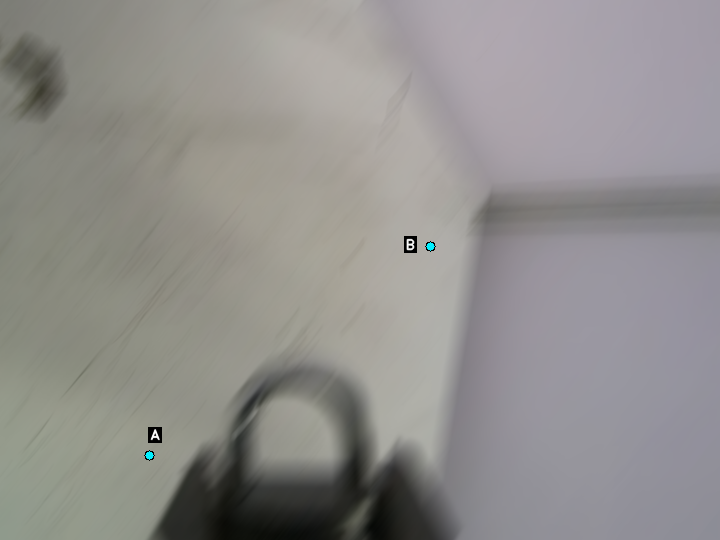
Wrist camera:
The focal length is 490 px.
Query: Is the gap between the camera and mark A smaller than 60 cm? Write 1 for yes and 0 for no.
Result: 1
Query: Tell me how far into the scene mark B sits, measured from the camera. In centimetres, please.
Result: The distance from the camera to mark B comes out to 61.5 cm.
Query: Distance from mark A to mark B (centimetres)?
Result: The distance from mark B to mark A is 40.8 cm.
